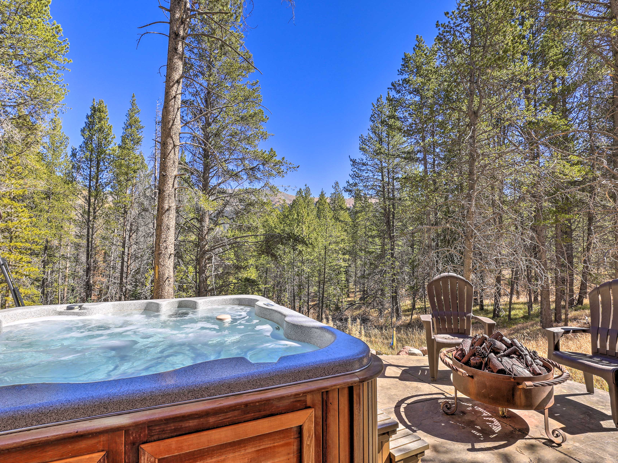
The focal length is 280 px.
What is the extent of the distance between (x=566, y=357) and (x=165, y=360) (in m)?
3.33

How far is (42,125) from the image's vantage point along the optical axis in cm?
710

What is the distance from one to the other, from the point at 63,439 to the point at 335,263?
1355 centimetres

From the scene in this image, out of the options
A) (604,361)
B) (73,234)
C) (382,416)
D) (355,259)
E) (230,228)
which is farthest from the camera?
(355,259)

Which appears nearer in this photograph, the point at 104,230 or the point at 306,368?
the point at 306,368

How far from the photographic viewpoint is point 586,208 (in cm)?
556

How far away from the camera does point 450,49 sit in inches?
233

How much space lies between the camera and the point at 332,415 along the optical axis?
4.11 feet

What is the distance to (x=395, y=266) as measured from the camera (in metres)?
10.4

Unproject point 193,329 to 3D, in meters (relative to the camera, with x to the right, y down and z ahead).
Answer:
(-1.24, 1.05, 2.99)

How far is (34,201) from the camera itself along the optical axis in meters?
9.26

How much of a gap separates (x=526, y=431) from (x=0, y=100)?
417 inches

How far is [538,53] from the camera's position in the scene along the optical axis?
7.58 meters

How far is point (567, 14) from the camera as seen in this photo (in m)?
4.54

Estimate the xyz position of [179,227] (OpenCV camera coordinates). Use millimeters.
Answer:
(-3650, -101, 7853)

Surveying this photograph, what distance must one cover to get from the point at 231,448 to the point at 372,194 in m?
11.6

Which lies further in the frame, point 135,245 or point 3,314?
point 135,245

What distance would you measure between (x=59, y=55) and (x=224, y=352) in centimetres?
923

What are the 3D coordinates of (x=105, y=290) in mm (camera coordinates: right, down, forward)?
(-9766, 2800, 13225)

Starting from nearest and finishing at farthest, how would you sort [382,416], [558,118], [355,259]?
[382,416] → [558,118] → [355,259]

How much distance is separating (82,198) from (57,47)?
6.18m

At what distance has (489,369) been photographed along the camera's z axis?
6.56 feet
